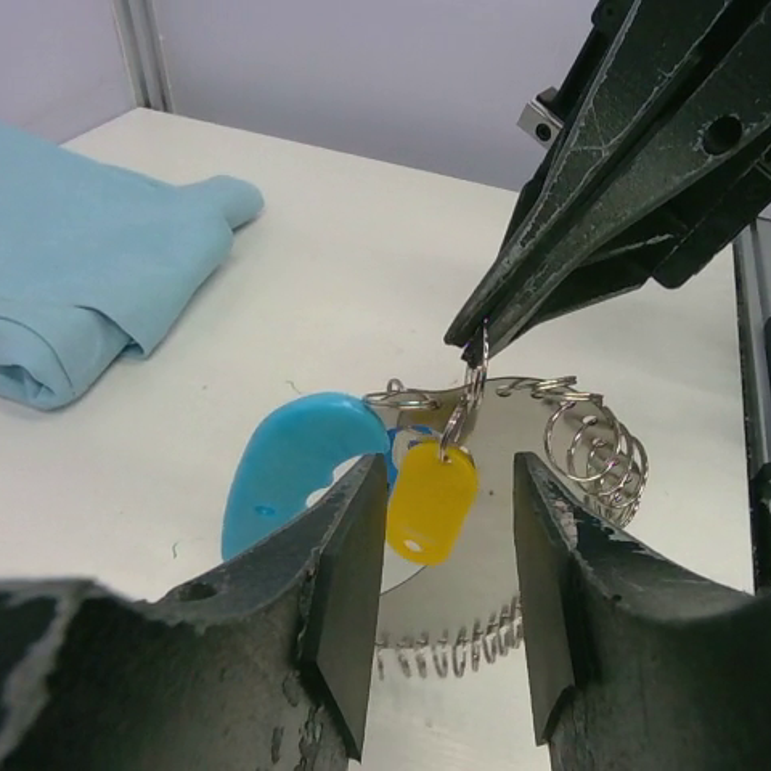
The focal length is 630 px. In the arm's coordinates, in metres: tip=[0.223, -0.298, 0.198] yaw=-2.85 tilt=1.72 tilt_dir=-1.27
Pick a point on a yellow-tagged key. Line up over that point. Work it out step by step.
Yellow-tagged key: at (436, 490)
Spot straight below the gripper: (441, 547)
Offset right in the image ≈ -0.003 m
Offset up in the image ≈ 0.008 m
Image right, in the arm's axes = (cos(yaw), sin(yaw)) = (cos(-2.85), sin(-2.85)) = (-0.958, -0.287)
Image up, in the arm's axes = (-sin(yaw), cos(yaw)) = (0.287, -0.958)
Move = offset right × image right + offset up × image up = -0.003 × (-0.958, -0.287) + 0.008 × (0.287, -0.958) = (0.005, -0.007) m
Target = tip + move = (0.223, -0.298) + (0.005, -0.007) = (0.228, -0.305) m
Length of the move = √(0.005² + (-0.007)²) = 0.009 m
Lined up already (within 0.02 m)? 0.009 < 0.02, so yes
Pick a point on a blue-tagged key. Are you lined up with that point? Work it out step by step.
Blue-tagged key: at (307, 437)
Spot straight below the gripper: (441, 547)
Offset right in the image ≈ -0.038 m
Offset up in the image ≈ 0.022 m
Image right, in the arm's axes = (cos(yaw), sin(yaw)) = (cos(-2.85), sin(-2.85)) = (-0.958, -0.287)
Image up, in the arm's axes = (-sin(yaw), cos(yaw)) = (0.287, -0.958)
Move = offset right × image right + offset up × image up = -0.038 × (-0.958, -0.287) + 0.022 × (0.287, -0.958) = (0.043, -0.010) m
Target = tip + move = (0.223, -0.298) + (0.043, -0.010) = (0.266, -0.308) m
Length of the move = √(0.043² + (-0.010)²) = 0.044 m
Lined up (within 0.02 m)? 0.044 ≥ 0.02, so no
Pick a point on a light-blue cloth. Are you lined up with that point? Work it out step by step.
Light-blue cloth: at (71, 257)
Spot straight below the gripper: (441, 547)
Offset right in the image ≈ -0.262 m
Offset up in the image ≈ 0.293 m
Image right, in the arm's axes = (cos(yaw), sin(yaw)) = (cos(-2.85), sin(-2.85)) = (-0.958, -0.287)
Image up, in the arm's axes = (-sin(yaw), cos(yaw)) = (0.287, -0.958)
Move = offset right × image right + offset up × image up = -0.262 × (-0.958, -0.287) + 0.293 × (0.287, -0.958) = (0.335, -0.206) m
Target = tip + move = (0.223, -0.298) + (0.335, -0.206) = (0.558, -0.504) m
Length of the move = √(0.335² + (-0.206)²) = 0.393 m
Lined up (within 0.02 m)? 0.393 ≥ 0.02, so no
